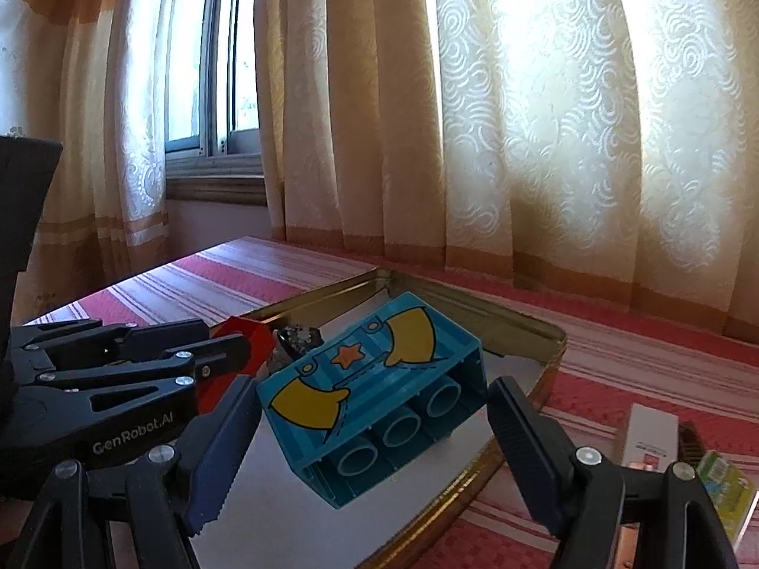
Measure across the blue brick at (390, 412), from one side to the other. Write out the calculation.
Physical span ≈ 4.6 cm
Opposite edges: (340, 335), (418, 456)
Span in pixels = √((418 - 340)² + (456 - 335)²) = 144 px
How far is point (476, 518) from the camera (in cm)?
16.0
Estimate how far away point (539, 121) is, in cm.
38.0
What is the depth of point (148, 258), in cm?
82.1
